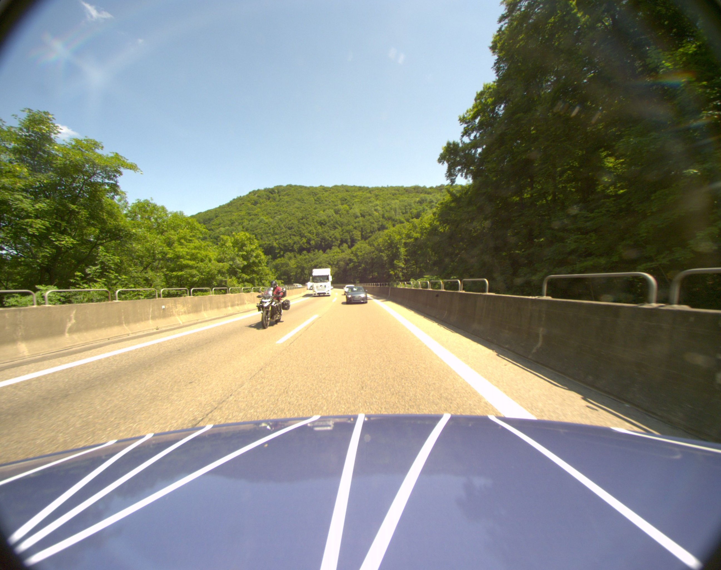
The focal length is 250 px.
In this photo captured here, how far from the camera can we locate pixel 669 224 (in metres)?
12.0

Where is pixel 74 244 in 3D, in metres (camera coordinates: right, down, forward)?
(-13.44, -2.00, 11.83)

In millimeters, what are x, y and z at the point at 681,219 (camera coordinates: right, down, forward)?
(14523, -3088, 11516)

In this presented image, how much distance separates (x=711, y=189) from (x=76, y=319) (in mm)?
22922

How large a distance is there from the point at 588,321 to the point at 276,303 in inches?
371

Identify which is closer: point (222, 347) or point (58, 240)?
point (222, 347)

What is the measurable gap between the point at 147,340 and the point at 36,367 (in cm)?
272

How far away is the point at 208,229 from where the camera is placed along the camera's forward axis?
26.5 m

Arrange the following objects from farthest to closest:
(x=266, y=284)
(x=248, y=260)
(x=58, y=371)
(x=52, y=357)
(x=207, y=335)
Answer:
(x=266, y=284) > (x=248, y=260) > (x=207, y=335) > (x=52, y=357) > (x=58, y=371)

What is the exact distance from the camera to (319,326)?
399 inches

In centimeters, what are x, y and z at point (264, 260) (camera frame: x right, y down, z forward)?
(-1253, -348, 3272)

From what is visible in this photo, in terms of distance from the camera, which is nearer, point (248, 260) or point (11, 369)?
point (11, 369)

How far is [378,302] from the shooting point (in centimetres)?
2072

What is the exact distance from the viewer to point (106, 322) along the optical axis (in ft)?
26.1

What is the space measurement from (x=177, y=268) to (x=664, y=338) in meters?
26.8

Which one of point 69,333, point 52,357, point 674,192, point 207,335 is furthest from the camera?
point 674,192

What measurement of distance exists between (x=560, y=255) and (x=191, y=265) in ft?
95.8

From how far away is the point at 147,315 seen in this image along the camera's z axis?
9.53 metres

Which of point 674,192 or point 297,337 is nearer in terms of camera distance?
point 297,337

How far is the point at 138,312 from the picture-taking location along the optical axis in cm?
913

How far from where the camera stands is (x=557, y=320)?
13.7 ft

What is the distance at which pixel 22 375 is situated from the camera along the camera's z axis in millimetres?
5177

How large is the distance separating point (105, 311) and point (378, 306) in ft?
42.3
